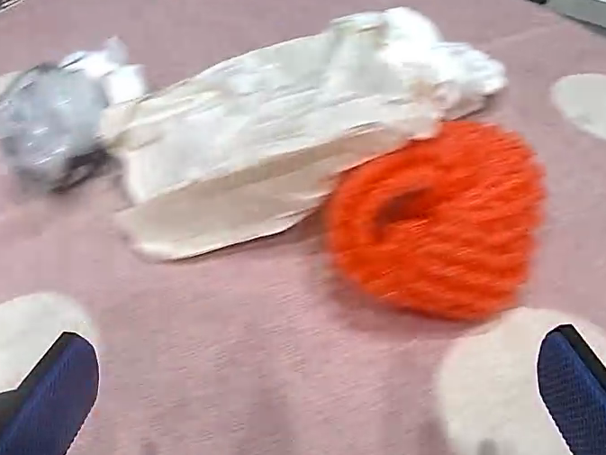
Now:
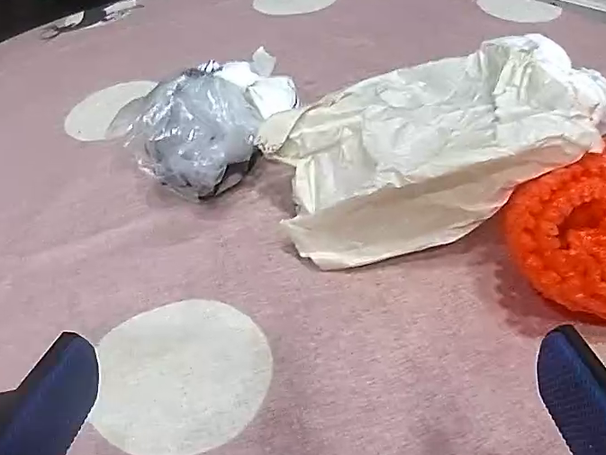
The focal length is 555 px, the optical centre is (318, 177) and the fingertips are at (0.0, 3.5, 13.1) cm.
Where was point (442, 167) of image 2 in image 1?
[248, 160]
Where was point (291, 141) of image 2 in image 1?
[126, 132]
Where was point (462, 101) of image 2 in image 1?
[303, 84]
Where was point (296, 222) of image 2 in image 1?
[127, 214]
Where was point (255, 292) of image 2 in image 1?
[91, 285]
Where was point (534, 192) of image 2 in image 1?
[352, 182]
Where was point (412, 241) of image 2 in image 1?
[239, 231]
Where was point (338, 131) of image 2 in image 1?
[165, 122]
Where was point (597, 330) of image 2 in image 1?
[431, 326]
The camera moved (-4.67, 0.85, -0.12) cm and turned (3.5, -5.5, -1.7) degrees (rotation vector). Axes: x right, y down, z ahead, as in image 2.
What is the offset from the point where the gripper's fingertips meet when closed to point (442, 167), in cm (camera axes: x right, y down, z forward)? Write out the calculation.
In image 1: (248, 160)
Lens distortion: small
Corrected for the turn = (248, 160) rotated by (-3.5, 5.5, 1.7) degrees = (302, 193)
Parallax in x = 302 - 442 = -140 px
Pixels from centre = 302 - 318 = -16 px
Depth = (focal length · move right - pixels from centre · move ahead) / parallax = (555 · (-4.67) - (-16) · (-0.12)) / (-140) = (-2591.85 - 1.92) / (-140) = -2593.77 / (-140) = 18.5 cm
Right of the camera = (x - centre x) · depth / focal length = (442 - 318) · 18.5 / 555 = 4.1 cm
Down from the camera = (y - centre y) · depth / focal length = (167 - 177) · 18.5 / 555 = -0.3 cm
Offset = (right, down, depth) - fingertips = (4.1, -0.3, 18.5) - (0.0, 3.5, 13.1) = (4.1, -3.8, 5.4) cm
If I closed now, would that point be between the fingertips? no
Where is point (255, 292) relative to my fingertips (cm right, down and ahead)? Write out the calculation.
In image 1: (91, 285)
Lens distortion: too large to triangulate
Depth by eye ≈ 21.2 cm
Right of the camera = (x - centre x) · depth / focal length = (255 - 318) · 21.2 / 555 = -2.4 cm
Down from the camera = (y - centre y) · depth / focal length = (292 - 177) · 21.2 / 555 = 4.4 cm
Offset = (right, down, depth) - fingertips = (-2.4, 4.4, 21.2) - (0.0, 3.5, 13.1) = (-2.4, 0.9, 8.1) cm
If I closed now, would that point be between the fingertips? no
